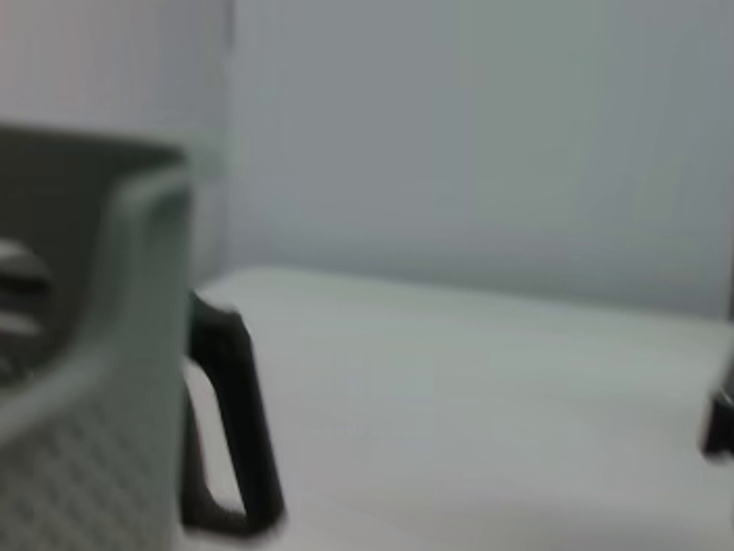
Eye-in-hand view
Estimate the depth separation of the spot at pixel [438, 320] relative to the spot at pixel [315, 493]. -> 10.4 in
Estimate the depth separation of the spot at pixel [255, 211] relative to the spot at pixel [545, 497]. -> 16.2 in
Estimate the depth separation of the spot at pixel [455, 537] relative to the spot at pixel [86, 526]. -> 9.9 in
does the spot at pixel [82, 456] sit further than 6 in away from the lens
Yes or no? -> yes
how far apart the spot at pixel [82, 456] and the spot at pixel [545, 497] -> 13.3 in
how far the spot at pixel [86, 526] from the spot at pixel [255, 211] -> 28.1 in
